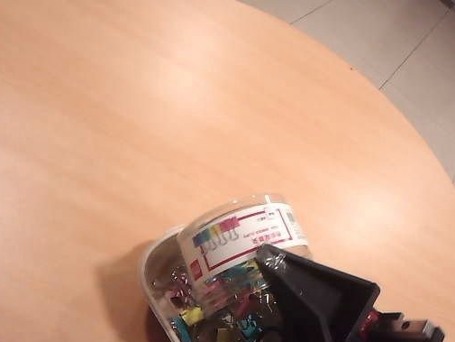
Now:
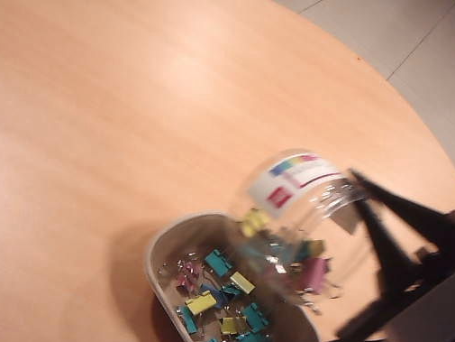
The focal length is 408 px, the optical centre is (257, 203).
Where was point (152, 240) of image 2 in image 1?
[145, 254]
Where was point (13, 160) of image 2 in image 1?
[8, 173]
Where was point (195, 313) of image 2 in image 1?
[189, 325]
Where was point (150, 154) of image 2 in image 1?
[144, 166]
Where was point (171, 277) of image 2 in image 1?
[165, 289]
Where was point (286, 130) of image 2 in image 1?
[280, 140]
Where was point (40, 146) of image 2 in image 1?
[34, 159]
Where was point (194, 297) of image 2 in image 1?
[188, 308]
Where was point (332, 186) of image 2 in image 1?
moved
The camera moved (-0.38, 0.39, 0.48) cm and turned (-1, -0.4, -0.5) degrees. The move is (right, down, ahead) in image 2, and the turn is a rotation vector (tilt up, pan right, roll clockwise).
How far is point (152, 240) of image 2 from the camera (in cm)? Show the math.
In image 1: (145, 254)
Lens distortion: small
Without the rotation = (145, 254) rotated by (1, 0.4, 0.5) degrees = (148, 246)
Parallax in y = 246 - 240 = 6 px, too small to triangulate
Depth ≈ 36.3 cm
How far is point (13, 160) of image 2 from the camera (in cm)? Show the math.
In image 1: (8, 173)
Lens distortion: small
Without the rotation = (8, 173) rotated by (1, 0.4, 0.5) degrees = (12, 164)
Parallax in y = 164 - 160 = 4 px, too small to triangulate
Depth ≈ 40.1 cm
